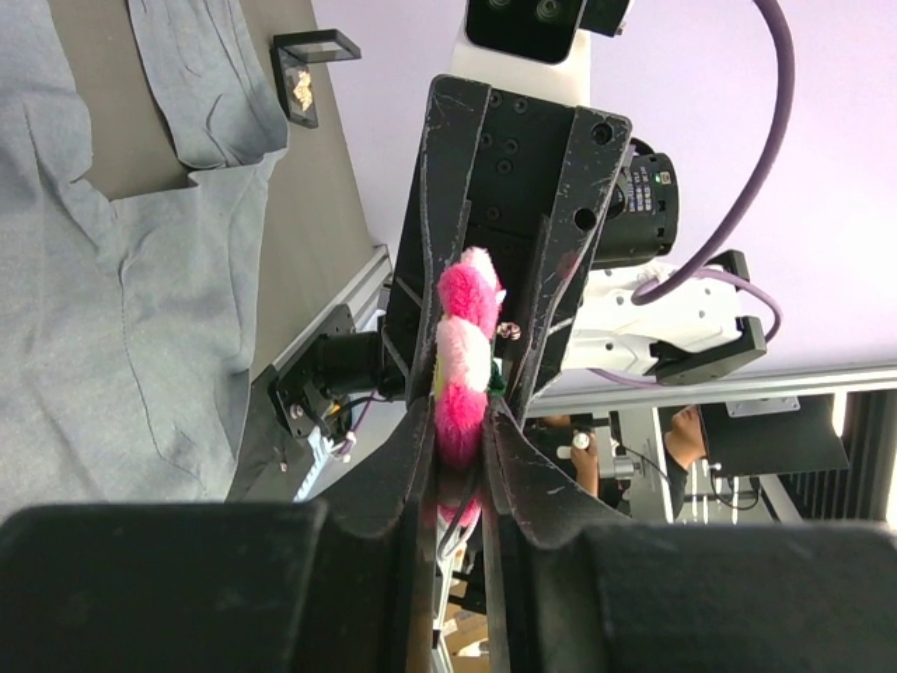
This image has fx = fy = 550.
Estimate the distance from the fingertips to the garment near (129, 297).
Around 27.4 centimetres.
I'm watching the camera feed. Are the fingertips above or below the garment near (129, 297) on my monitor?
Below.
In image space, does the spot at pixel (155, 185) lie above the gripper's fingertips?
Yes.
